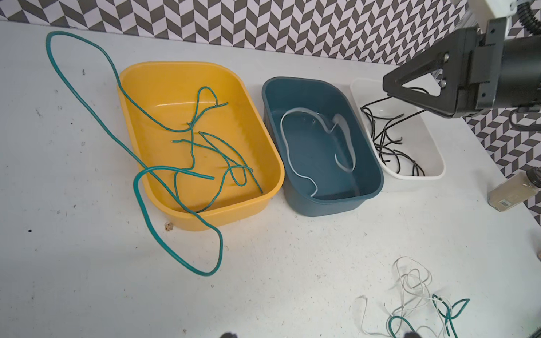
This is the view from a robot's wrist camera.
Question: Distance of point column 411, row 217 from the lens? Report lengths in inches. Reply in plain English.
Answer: Looking through the camera, point column 411, row 217 is about 16.9 in away.

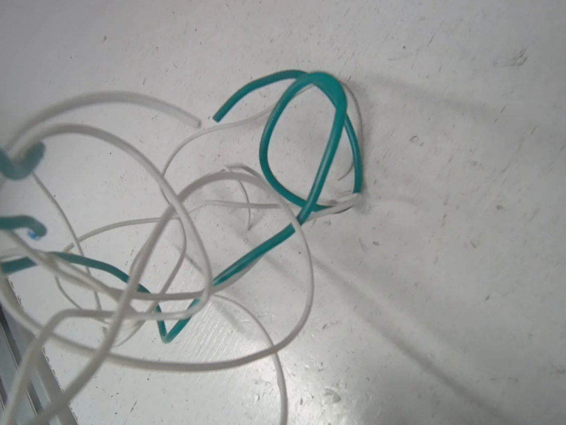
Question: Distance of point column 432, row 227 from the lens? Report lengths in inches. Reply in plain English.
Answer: Looking through the camera, point column 432, row 227 is about 5.1 in away.

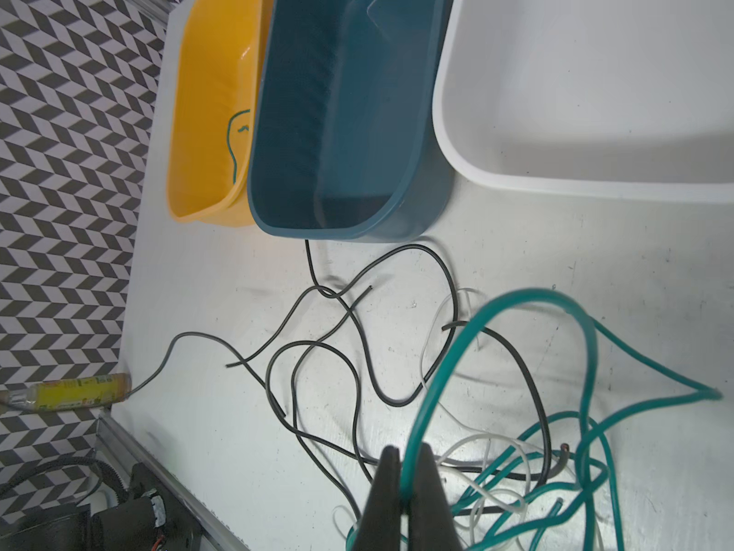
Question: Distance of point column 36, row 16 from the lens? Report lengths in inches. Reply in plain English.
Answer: Looking through the camera, point column 36, row 16 is about 22.3 in away.

